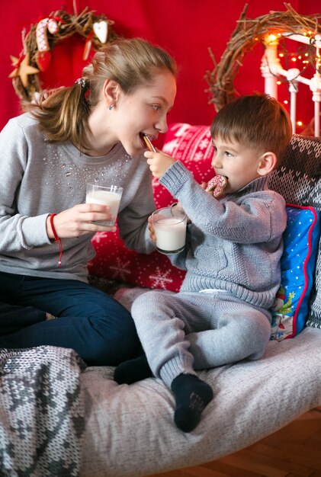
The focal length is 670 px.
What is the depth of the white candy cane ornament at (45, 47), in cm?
295.7
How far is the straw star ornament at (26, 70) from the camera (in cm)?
302.1
